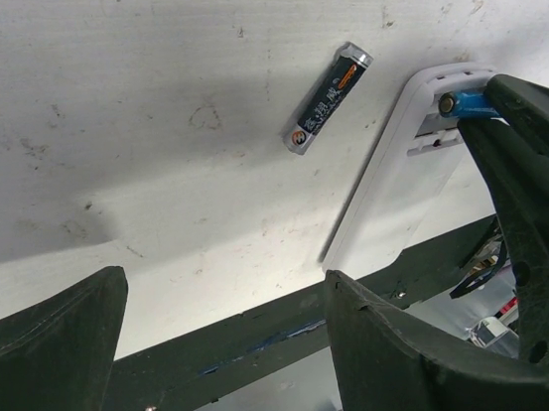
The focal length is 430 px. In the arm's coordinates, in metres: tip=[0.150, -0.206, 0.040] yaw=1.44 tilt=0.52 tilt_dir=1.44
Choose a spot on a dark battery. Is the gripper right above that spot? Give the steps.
Dark battery: at (353, 60)
Spot straight below the gripper: (183, 210)
Offset right in the image ≈ 0.064 m
Offset up in the image ≈ 0.050 m
Image right, in the arm's axes = (cos(yaw), sin(yaw)) = (cos(1.44), sin(1.44)) = (0.130, 0.991)
Image up, in the arm's axes = (-sin(yaw), cos(yaw)) = (-0.991, 0.130)
Move = offset right × image right + offset up × image up = 0.064 × (0.130, 0.991) + 0.050 × (-0.991, 0.130) = (-0.041, 0.070) m
Target = tip + move = (0.150, -0.206) + (-0.041, 0.070) = (0.109, -0.136) m
Length of the move = √((-0.041)² + 0.070²) = 0.081 m
Lined up (within 0.02 m)? 0.081 ≥ 0.02, so no
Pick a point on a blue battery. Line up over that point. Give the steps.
Blue battery: at (465, 104)
Spot straight below the gripper: (183, 210)
Offset right in the image ≈ 0.117 m
Offset up in the image ≈ 0.023 m
Image right, in the arm's axes = (cos(yaw), sin(yaw)) = (cos(1.44), sin(1.44)) = (0.130, 0.991)
Image up, in the arm's axes = (-sin(yaw), cos(yaw)) = (-0.991, 0.130)
Move = offset right × image right + offset up × image up = 0.117 × (0.130, 0.991) + 0.023 × (-0.991, 0.130) = (-0.008, 0.119) m
Target = tip + move = (0.150, -0.206) + (-0.008, 0.119) = (0.142, -0.087) m
Length of the move = √((-0.008)² + 0.119²) = 0.119 m
Lined up before moving (within 0.02 m)? 0.119 ≥ 0.02, so no
